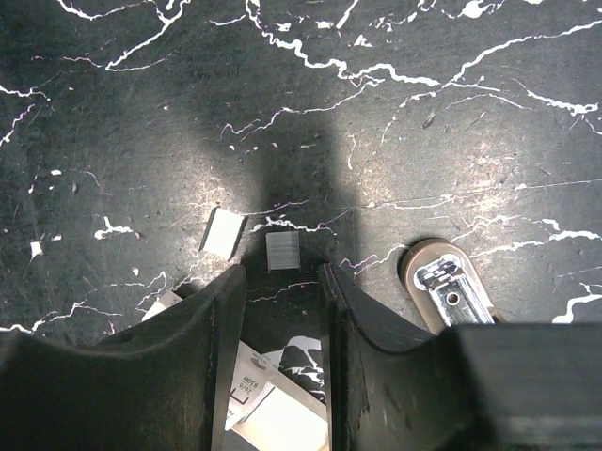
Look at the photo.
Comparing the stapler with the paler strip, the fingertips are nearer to the paler strip.
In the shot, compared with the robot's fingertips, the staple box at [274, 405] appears lower.
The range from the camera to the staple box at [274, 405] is 0.150 meters.
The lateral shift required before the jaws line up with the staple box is 0.004 meters to the left.
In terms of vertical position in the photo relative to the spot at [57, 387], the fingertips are further up.
